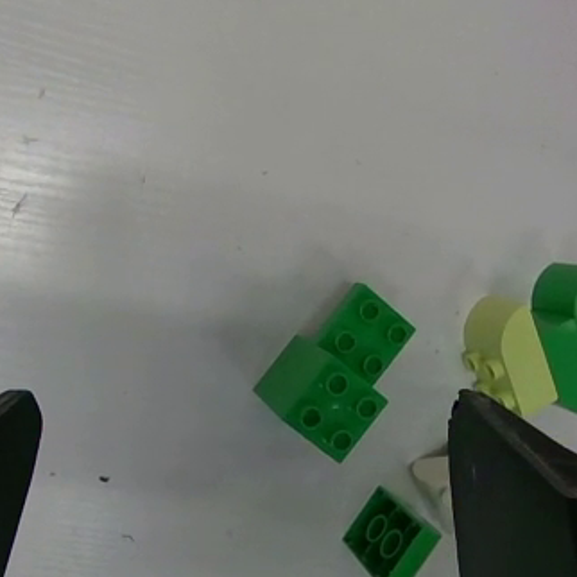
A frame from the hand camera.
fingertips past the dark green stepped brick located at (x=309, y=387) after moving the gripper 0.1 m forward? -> yes
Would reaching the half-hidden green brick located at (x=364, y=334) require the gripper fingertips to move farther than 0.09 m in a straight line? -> yes
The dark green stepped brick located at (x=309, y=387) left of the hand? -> no
